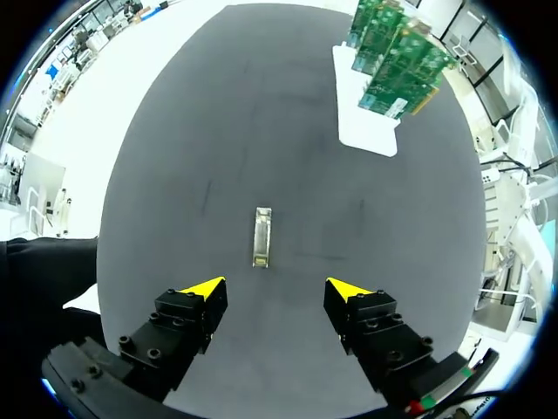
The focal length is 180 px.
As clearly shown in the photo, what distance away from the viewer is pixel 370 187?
19.2 cm

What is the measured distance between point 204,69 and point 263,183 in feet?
0.78

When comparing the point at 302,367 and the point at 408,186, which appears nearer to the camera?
the point at 302,367

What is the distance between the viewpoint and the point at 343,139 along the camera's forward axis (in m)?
0.20

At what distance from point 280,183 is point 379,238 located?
0.416 ft

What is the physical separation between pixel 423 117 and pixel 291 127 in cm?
24.4

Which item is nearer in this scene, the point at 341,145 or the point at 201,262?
the point at 201,262

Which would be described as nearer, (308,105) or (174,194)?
(174,194)

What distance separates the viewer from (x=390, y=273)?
0.18 m

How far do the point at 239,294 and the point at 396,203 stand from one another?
0.677ft

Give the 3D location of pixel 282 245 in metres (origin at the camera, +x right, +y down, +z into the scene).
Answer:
(0.002, 0.033, 0.181)

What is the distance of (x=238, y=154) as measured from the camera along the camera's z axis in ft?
0.64

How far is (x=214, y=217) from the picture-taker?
18.3 centimetres

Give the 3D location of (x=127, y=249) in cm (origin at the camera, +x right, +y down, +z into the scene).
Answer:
(-19.9, 4.8, 17.3)

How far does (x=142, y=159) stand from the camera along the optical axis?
191 millimetres

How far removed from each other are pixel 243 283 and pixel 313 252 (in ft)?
0.25

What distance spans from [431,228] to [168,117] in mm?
398

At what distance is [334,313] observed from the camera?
0.299ft

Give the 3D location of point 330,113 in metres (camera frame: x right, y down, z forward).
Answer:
(0.064, -0.128, 0.206)

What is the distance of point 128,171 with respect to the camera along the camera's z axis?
0.19 meters

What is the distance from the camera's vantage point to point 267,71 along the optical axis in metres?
0.22
